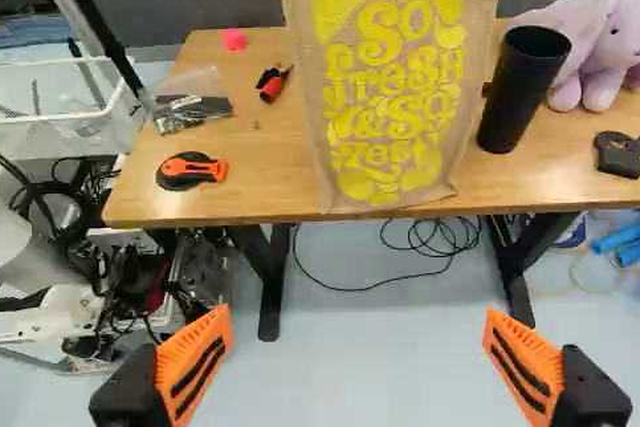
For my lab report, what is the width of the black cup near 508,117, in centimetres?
Approx. 8.1 cm.

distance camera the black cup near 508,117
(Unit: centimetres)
Approx. 48.8 cm.

